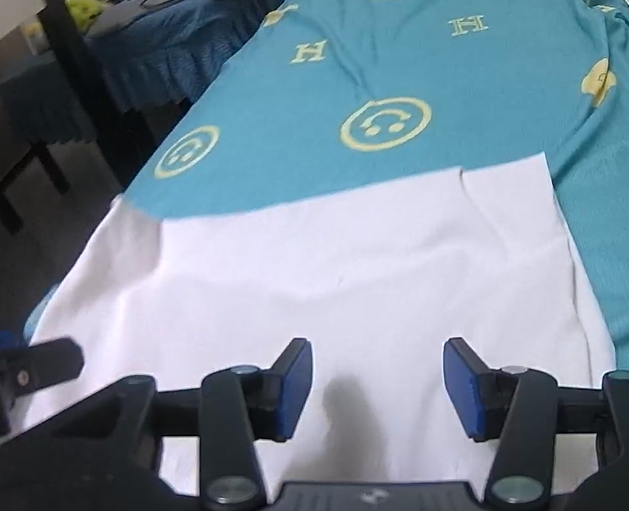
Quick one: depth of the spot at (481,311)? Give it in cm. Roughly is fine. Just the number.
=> 20
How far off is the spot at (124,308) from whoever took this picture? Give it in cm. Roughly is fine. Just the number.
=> 29
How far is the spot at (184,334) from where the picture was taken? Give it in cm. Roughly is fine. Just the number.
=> 26
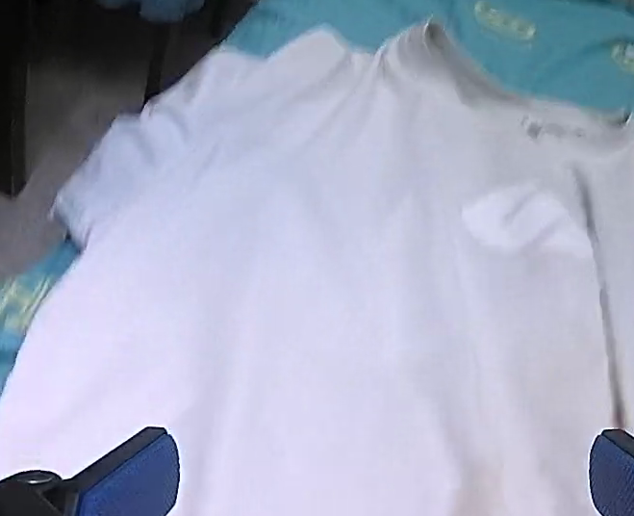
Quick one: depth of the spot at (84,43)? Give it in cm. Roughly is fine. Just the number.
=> 126
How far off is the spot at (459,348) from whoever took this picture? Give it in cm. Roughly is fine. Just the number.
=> 34
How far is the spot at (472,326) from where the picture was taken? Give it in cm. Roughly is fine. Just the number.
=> 35
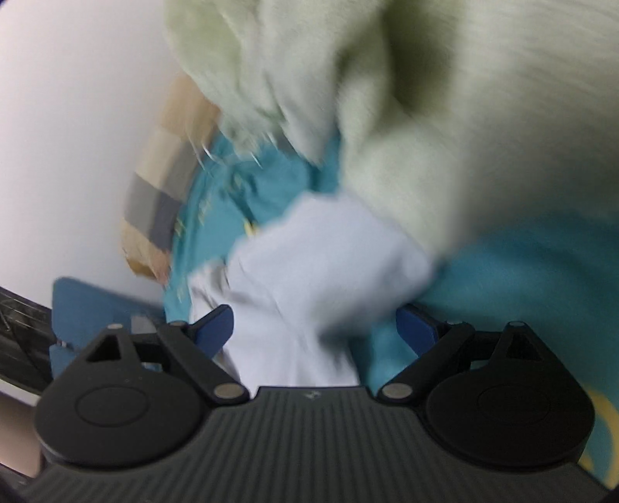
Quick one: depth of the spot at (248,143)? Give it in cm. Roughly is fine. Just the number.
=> 55
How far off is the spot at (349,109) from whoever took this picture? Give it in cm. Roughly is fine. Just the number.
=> 9
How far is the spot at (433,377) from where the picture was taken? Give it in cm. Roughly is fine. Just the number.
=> 6
